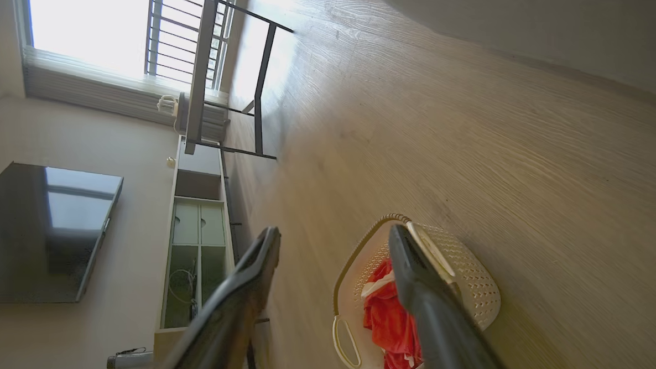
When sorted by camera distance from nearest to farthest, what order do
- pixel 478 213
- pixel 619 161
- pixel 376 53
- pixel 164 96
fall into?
pixel 619 161 < pixel 478 213 < pixel 376 53 < pixel 164 96

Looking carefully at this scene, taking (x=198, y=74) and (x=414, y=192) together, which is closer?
(x=414, y=192)

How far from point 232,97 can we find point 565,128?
3.340m

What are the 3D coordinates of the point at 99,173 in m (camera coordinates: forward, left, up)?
(2.346, 1.952, 0.089)

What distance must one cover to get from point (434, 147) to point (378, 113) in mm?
250

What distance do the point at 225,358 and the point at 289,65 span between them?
1.690 m

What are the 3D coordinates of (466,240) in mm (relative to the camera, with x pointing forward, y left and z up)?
(511, -258, -106)

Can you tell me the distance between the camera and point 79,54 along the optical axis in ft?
9.857

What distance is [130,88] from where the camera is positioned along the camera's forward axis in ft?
10.311

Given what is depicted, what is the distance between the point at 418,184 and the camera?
0.635m

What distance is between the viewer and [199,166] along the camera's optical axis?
220.6 cm

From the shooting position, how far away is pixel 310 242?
3.531ft

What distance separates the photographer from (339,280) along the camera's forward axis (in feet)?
1.906

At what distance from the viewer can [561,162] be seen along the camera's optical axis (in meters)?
0.393

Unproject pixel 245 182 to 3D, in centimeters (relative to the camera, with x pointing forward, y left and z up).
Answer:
(213.8, 63.5, 1.2)

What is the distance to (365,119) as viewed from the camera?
85.8 centimetres

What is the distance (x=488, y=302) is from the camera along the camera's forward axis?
39.6 cm

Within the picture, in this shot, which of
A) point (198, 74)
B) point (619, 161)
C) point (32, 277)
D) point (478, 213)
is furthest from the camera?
point (32, 277)

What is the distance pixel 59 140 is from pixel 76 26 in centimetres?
133.8

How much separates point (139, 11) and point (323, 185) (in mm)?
3393

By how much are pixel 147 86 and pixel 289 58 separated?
2.564 m

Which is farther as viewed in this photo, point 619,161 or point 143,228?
point 143,228

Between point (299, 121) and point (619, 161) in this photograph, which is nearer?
point (619, 161)
